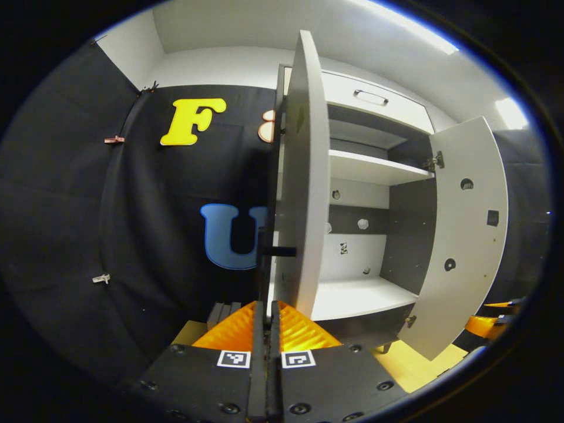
What is the distance between the point at x=201, y=268 and the point at x=266, y=104, measured point to point?
a: 226 mm
b: 1520 mm
c: 806 mm
d: 427 mm
c

i need the depth for the point at x=232, y=148
a: 664 mm
b: 2328 mm
c: 4358 mm
d: 1244 mm
a

Give me the range from the camera to the point at x=358, y=275.
a: 344 mm
b: 118 mm
c: 589 mm
d: 201 mm
c

For this image, is the point at x=248, y=251 less than 300 mm away from the camera?
a: No
b: Yes
a

Judging by depth only, is the point at x=358, y=234 nearer to the viewer than the point at x=266, y=104?
a: Yes
b: No
a

Please tell me the depth of the point at x=201, y=268 as seen from the camera.
a: 272 mm
b: 627 mm
c: 413 mm
d: 179 mm
b

Depth estimate for the point at x=370, y=249, please.
a: 211 mm
b: 298 mm
c: 597 mm
d: 422 mm
c

